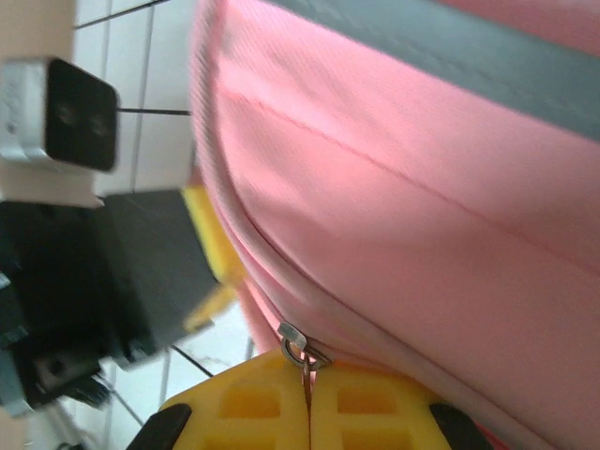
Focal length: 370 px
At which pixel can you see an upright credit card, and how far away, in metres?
Not found
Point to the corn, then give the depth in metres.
Not in view
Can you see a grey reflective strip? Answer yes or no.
Yes
